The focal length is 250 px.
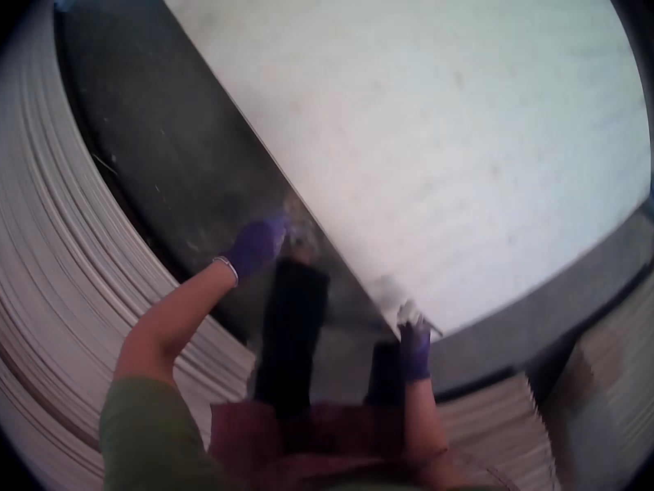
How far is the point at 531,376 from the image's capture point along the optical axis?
41.35 inches

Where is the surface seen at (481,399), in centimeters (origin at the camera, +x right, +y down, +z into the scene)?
(90.6, 93.0, 107.9)

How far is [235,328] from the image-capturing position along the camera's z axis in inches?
42.25

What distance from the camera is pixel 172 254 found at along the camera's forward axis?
92.0 cm

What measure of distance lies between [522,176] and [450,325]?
17.46 inches

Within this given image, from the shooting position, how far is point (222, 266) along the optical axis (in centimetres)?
39.0

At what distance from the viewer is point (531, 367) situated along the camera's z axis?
106.5 centimetres

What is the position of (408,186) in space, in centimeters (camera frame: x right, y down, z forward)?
(15.4, -11.2, 45.1)

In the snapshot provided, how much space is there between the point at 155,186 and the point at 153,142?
17.5 cm

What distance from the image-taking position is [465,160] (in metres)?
0.411

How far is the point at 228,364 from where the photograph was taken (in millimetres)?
871

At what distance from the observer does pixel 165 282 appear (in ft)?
2.486

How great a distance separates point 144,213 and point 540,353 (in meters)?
2.255

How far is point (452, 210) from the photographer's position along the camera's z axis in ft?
1.529

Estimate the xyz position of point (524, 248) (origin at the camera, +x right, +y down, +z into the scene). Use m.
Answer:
(0.505, 0.012, 0.496)

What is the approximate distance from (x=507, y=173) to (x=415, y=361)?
17.14 inches
